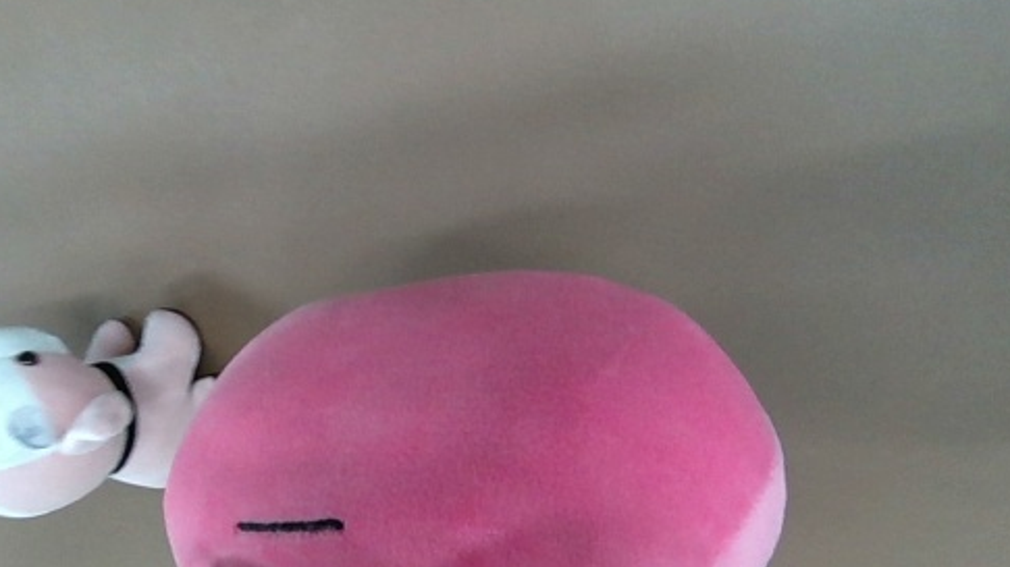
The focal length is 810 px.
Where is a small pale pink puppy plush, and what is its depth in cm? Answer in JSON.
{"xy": [28, 424], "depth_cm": 43.4}
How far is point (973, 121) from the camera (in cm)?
36.1
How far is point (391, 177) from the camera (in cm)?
46.6
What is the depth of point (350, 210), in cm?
48.4
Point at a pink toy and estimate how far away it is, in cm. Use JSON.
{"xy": [535, 445], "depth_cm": 19.1}
